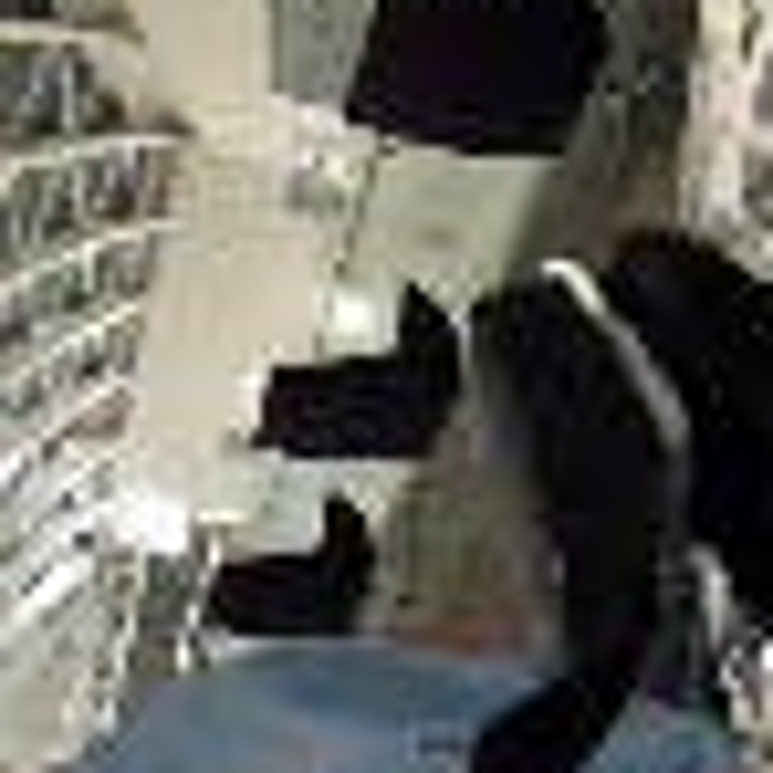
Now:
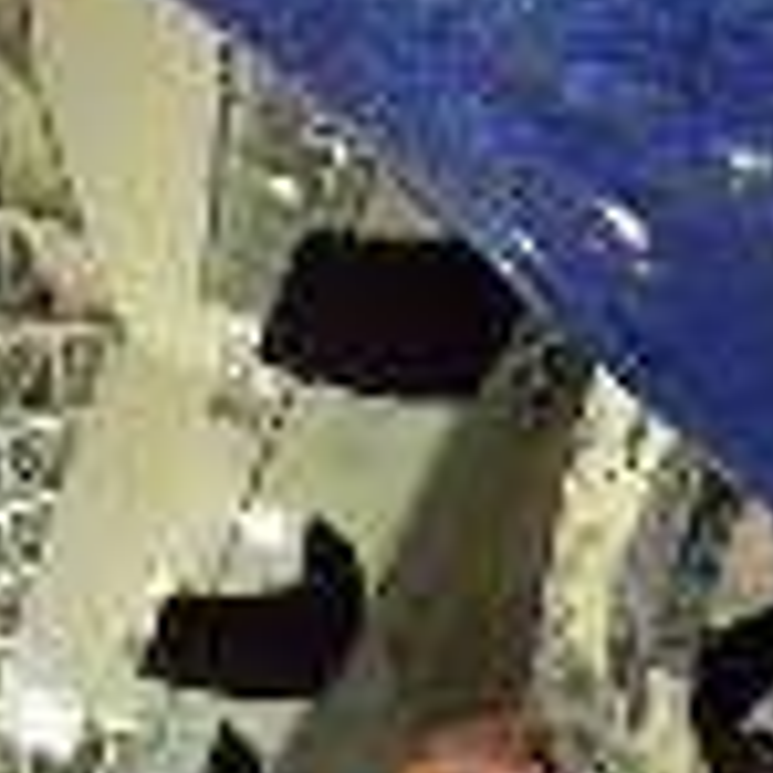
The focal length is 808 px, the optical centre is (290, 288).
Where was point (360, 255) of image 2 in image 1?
[441, 7]
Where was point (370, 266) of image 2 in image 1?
[452, 17]
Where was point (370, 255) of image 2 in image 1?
[452, 6]
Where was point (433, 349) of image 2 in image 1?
[521, 95]
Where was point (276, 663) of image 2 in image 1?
[380, 425]
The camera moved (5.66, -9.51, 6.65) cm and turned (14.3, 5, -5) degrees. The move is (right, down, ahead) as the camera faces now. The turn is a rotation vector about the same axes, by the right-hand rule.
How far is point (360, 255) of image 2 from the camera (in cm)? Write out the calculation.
Match in image 1: (441, 7)
Lens distortion: too large to triangulate
Depth by eye: about 242.8 cm
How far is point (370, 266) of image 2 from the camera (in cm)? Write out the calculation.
Match in image 1: (452, 17)
Lens distortion: too large to triangulate
Depth by eye: about 243.4 cm
